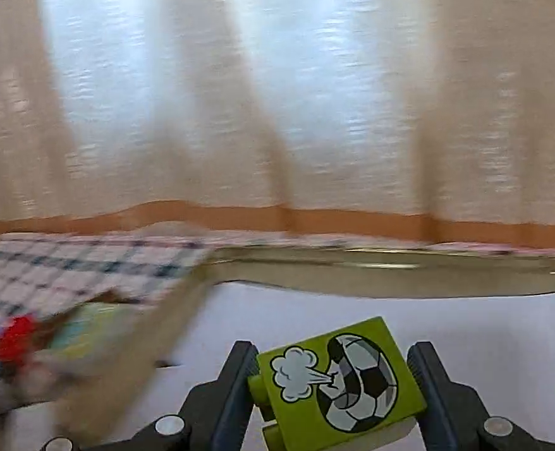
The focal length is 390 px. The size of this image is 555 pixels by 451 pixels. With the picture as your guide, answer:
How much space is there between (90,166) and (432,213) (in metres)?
0.43

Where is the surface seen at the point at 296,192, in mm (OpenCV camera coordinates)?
(19, -35, 409)

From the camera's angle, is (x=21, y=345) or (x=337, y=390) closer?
(x=337, y=390)

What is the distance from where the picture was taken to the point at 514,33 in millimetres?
247

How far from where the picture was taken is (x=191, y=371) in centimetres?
24.9

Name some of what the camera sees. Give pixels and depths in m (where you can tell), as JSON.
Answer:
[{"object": "shallow clear tray", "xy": [454, 313]}, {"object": "lime-green brick", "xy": [342, 385], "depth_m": 0.093}]

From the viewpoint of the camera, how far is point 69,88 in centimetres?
42.1

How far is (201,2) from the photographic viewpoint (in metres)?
0.32

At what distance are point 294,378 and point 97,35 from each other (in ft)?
1.56

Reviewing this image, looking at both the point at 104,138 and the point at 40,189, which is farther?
the point at 40,189

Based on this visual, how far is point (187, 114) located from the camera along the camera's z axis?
40.0 centimetres

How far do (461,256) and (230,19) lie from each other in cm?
29.4

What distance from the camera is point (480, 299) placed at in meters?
0.26

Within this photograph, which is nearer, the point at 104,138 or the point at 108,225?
the point at 104,138

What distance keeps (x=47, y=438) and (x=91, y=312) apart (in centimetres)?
13.1

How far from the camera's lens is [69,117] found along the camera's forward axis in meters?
0.44

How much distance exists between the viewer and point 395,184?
0.36 metres

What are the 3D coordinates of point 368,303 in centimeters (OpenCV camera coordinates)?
(6.8, 5.9, 28.2)
